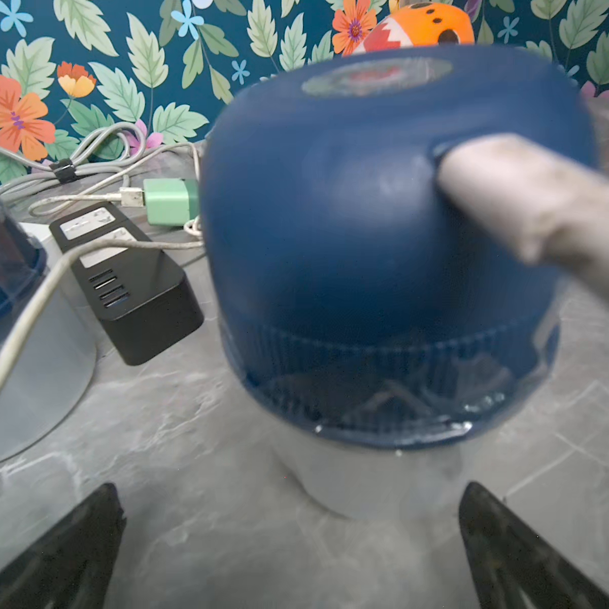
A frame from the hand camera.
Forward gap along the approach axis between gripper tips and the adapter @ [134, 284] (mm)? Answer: 107mm
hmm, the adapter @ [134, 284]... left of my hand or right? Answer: left
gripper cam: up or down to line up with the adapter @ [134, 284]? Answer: up
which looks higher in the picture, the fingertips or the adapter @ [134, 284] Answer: the adapter @ [134, 284]
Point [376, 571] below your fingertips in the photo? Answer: yes
